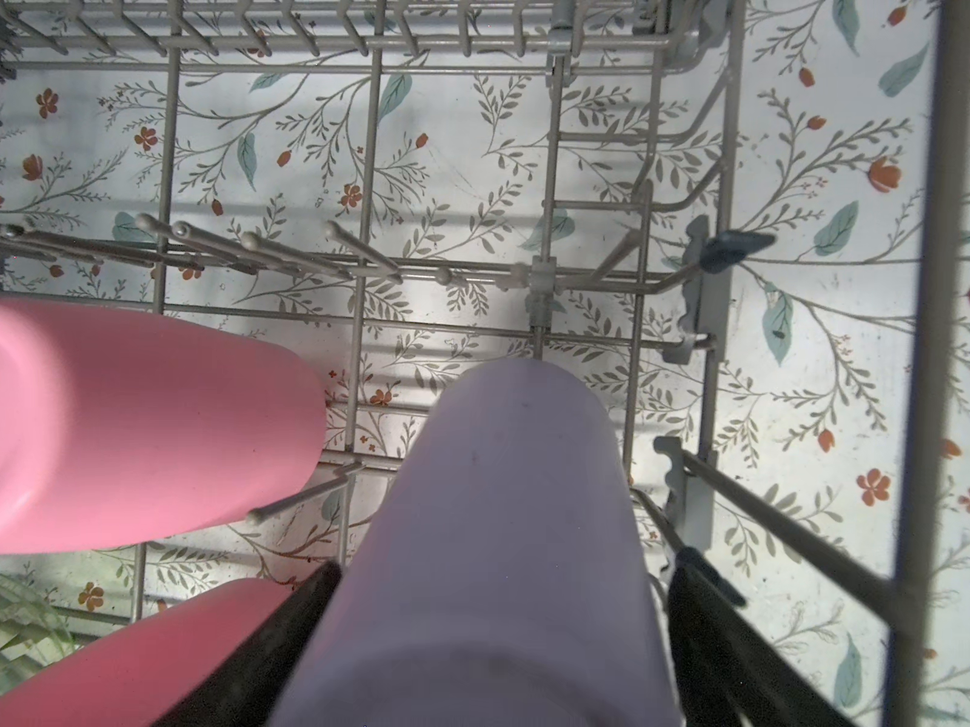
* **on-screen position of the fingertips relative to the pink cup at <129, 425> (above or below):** below
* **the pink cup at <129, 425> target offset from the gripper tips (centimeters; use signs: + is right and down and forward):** (-10, -2, 3)
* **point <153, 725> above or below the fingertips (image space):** below
